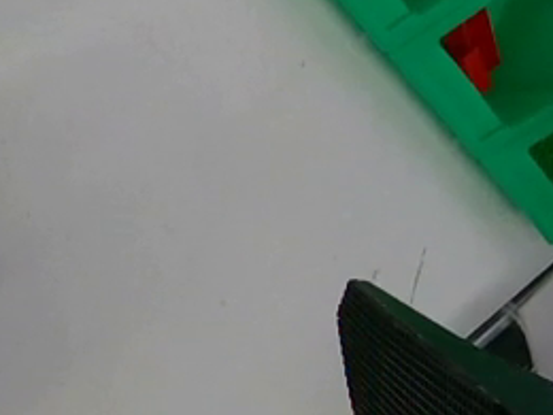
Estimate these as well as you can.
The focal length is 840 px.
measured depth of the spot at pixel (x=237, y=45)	51 centimeters.
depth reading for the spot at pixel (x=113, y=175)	45 centimeters.
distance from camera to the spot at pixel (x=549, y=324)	74 centimeters.
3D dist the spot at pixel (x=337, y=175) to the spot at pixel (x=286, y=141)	5 centimeters.
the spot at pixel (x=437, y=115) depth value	64 centimeters.
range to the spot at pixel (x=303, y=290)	55 centimeters.
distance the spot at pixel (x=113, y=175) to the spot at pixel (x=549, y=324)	44 centimeters.
